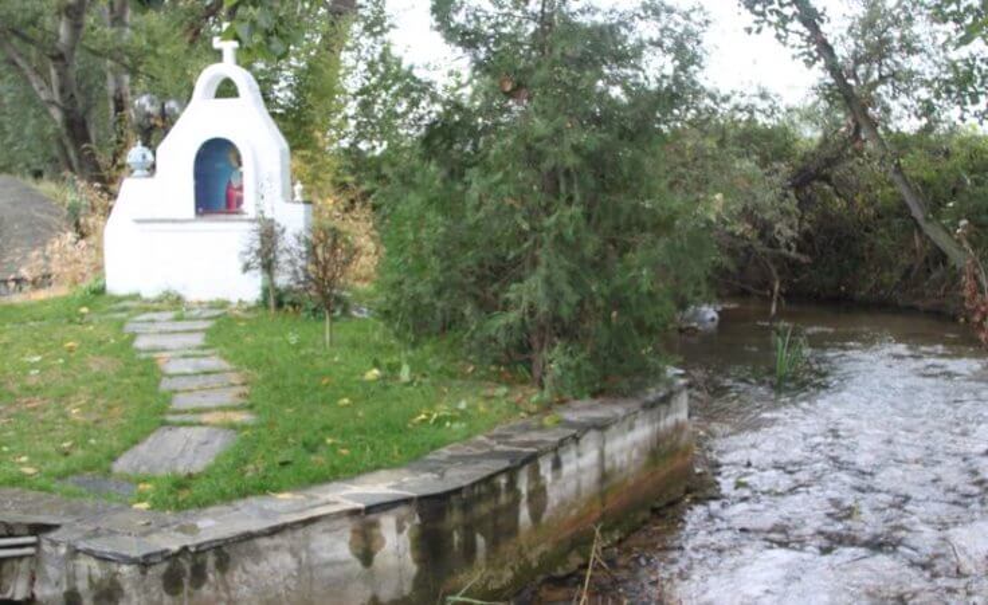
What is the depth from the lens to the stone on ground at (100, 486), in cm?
527.7
